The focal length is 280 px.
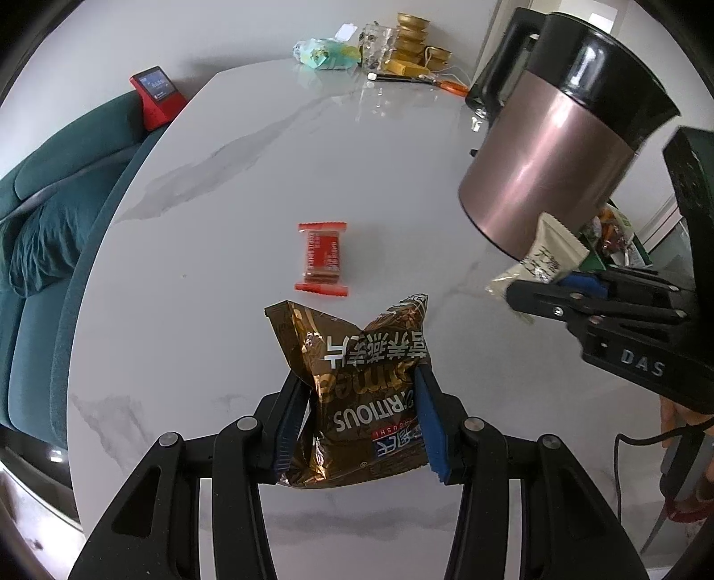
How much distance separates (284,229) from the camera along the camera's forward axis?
0.207 meters

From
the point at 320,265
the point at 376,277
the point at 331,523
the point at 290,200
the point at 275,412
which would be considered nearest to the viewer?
the point at 275,412

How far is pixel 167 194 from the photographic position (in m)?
0.212

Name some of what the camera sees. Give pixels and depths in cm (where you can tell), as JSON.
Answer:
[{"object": "red wrapped snack", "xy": [321, 258], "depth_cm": 18.0}, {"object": "pink metal kettle", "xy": [549, 169], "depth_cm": 15.8}, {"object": "teal sofa", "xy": [45, 222]}, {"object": "white marble table", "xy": [267, 178], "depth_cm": 23.7}, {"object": "crumpled brown snack bag", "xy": [370, 420], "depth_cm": 9.9}, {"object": "glass", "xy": [379, 45]}]

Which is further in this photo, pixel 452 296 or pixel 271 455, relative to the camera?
pixel 452 296

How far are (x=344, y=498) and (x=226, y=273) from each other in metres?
0.167

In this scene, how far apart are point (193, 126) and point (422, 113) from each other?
0.375 meters

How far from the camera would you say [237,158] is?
249 millimetres

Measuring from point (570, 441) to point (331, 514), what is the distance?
193 mm

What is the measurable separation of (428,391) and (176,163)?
33.8 cm

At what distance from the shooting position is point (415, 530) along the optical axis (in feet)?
0.382

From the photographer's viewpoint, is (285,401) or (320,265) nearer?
(285,401)

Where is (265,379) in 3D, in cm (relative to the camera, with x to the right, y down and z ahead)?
(-5.5, 4.7, 15.1)

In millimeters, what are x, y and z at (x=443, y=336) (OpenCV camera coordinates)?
(59, 25, 183)

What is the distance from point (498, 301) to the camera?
0.678 feet

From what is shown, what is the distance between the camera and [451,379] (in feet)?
0.551

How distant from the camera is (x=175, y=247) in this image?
18.4 centimetres

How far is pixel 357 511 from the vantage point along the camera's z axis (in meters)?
0.120
